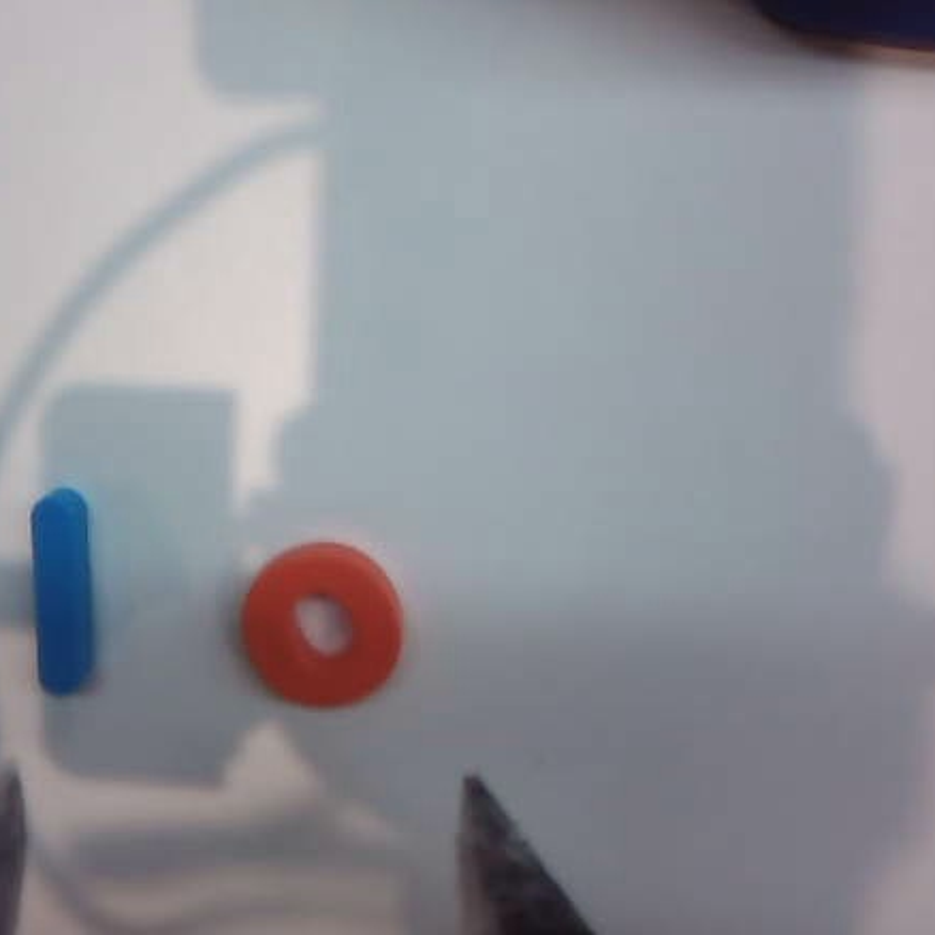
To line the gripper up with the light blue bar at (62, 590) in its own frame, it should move 0.03 m to the left and 0.02 m down.
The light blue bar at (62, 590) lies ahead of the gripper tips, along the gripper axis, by 0.05 m.
